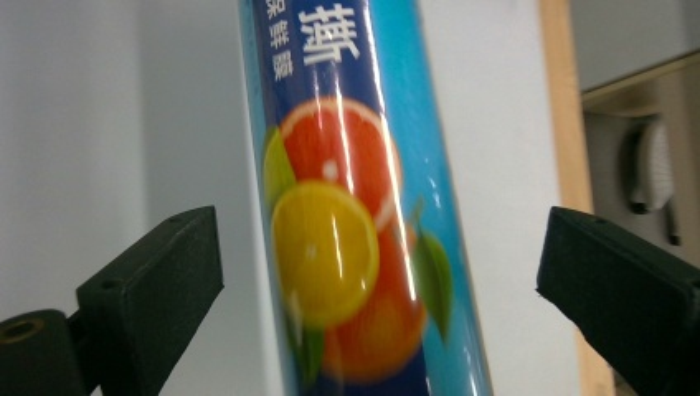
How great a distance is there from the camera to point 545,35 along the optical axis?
17.00 inches

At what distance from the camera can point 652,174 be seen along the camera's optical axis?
1.411 meters

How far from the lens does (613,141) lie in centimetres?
147.1

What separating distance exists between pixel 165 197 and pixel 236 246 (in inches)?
2.10

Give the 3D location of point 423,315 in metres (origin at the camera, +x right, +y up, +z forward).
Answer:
(0.019, -0.030, 0.092)

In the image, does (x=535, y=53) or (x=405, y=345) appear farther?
(x=535, y=53)

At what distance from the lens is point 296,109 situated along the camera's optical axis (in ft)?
0.324

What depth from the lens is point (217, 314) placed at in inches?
8.91

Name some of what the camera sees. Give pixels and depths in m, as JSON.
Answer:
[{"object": "roll", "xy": [355, 223], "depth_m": 0.092}]

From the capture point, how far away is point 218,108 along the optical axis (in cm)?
24.1

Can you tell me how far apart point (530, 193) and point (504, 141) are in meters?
0.063

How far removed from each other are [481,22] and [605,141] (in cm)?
141.0

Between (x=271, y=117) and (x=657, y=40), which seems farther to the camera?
(x=657, y=40)

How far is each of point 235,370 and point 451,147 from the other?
0.823 feet

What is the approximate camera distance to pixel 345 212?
0.092 m

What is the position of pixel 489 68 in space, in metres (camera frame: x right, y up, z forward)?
(0.143, 0.132, 0.366)

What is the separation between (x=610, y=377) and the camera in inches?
17.03

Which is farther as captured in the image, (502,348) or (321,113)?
(502,348)
